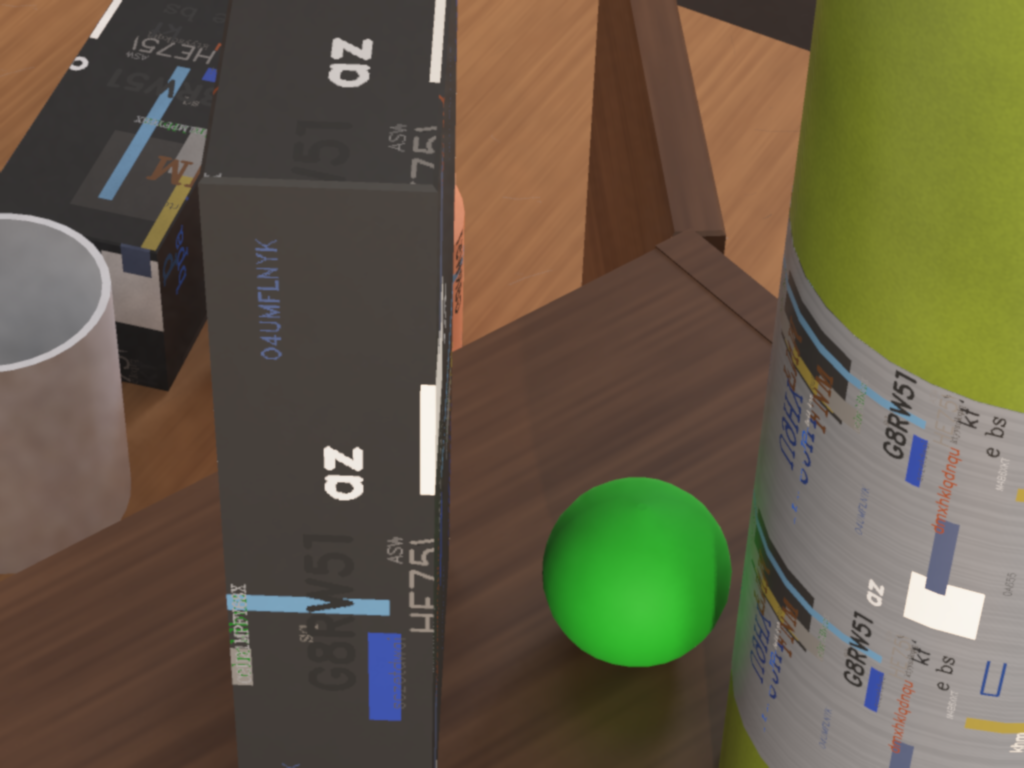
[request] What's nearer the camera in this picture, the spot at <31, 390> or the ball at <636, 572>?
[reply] the ball at <636, 572>
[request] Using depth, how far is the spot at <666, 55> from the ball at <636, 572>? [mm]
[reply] about 222 millimetres
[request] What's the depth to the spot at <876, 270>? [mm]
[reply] about 418 millimetres
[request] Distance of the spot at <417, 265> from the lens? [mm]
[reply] about 425 millimetres
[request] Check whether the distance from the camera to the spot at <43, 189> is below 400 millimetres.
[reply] no
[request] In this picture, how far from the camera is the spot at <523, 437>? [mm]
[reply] about 630 millimetres
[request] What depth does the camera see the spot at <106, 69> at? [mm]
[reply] about 1087 millimetres
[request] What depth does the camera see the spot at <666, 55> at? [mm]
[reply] about 736 millimetres
